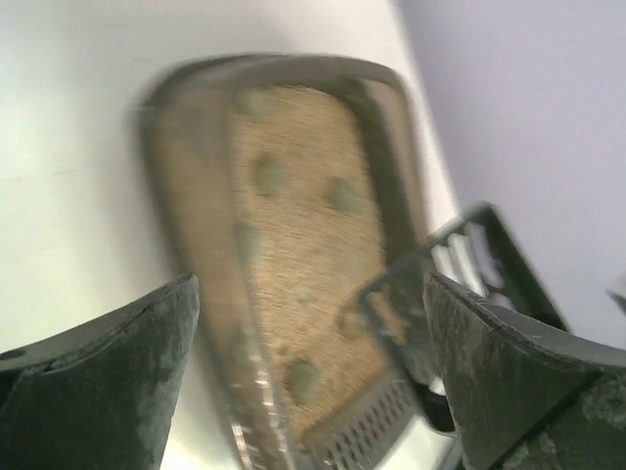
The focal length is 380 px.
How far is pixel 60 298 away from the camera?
0.790ft

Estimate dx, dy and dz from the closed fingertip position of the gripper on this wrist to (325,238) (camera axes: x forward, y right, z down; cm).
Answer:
(23.8, 1.2, -1.6)

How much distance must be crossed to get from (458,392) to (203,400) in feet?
0.787

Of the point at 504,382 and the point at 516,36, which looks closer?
the point at 504,382

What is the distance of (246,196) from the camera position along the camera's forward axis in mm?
322

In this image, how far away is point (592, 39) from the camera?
19.56 inches

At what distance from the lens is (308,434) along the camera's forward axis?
0.921 feet

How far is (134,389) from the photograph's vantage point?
0.321 feet

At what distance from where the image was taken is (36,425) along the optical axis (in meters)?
0.064

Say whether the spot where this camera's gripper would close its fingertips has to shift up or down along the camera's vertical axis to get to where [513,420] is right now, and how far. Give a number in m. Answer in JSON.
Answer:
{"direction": "down", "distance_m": 0.022}

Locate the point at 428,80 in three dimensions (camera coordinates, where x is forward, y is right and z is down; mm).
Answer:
(649, 194, -265)

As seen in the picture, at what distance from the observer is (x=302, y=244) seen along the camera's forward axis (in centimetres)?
36.9

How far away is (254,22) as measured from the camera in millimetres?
372

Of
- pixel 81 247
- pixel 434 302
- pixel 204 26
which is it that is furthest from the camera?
pixel 204 26

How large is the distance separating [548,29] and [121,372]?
25.52 inches

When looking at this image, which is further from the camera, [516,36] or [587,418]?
[516,36]

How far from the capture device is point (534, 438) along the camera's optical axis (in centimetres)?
7.5

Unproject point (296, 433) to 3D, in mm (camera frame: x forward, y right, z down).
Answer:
(324, -16, 169)

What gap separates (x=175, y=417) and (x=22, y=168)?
0.199 m

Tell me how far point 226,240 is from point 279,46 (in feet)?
0.861

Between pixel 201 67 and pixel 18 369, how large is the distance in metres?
0.236

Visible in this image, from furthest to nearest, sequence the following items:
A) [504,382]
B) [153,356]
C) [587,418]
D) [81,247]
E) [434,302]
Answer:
[81,247], [434,302], [153,356], [504,382], [587,418]

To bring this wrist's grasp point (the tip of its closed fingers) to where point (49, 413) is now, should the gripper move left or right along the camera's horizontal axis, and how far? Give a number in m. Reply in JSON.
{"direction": "left", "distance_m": 0.045}

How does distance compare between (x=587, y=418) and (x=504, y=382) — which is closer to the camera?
(x=587, y=418)

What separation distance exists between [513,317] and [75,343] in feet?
0.342

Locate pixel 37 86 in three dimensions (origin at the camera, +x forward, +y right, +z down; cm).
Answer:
(24.4, -18.0, -9.6)

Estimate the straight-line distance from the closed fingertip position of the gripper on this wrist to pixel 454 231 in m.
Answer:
0.106
